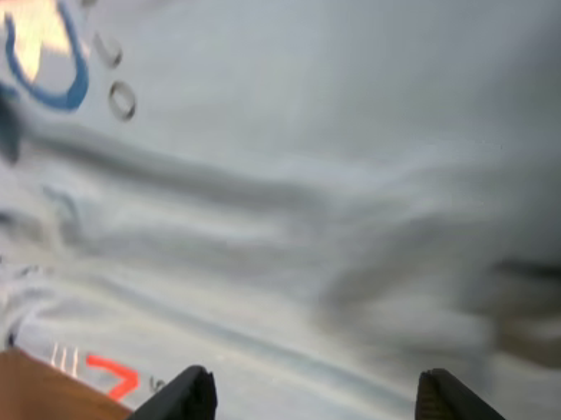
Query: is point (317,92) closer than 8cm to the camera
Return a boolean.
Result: false
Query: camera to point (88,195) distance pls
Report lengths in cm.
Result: around 20.8cm
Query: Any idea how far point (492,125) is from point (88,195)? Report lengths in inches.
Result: around 6.6in
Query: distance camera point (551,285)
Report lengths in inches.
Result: around 4.1in
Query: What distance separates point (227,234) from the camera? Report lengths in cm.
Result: around 16.5cm
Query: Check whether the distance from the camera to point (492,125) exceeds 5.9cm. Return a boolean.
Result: true
